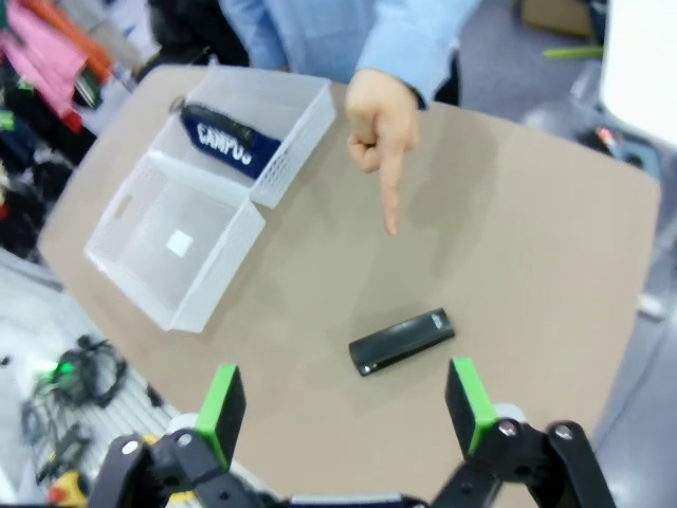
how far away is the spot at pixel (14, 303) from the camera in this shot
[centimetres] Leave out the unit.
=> 143.7
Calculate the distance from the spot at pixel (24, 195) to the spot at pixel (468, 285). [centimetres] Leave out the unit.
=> 303.5
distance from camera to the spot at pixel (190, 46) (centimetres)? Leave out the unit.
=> 195.8
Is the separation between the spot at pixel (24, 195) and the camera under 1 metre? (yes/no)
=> No.
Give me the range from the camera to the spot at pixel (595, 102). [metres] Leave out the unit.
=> 1.399
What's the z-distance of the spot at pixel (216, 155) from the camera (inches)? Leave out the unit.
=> 25.5
